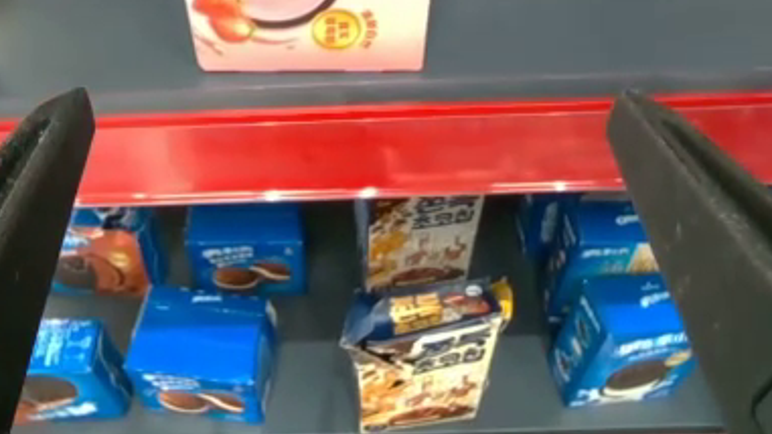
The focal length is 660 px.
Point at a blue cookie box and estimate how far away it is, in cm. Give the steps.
Location: (238, 234)
Edge pixels: (187, 252), (303, 247)
Size in the image = sqrt((303 - 187)^2 + (252 - 247)^2) = 116 px
Physical size ≈ 10.6 cm
Distance = focal length * physical size / size in the image = 660 * 10.6 / 116 = 60.3 cm
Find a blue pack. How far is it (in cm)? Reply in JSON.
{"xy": [619, 353], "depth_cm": 50.1}
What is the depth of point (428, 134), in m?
0.26
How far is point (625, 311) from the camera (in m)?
0.49
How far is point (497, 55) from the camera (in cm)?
27.5
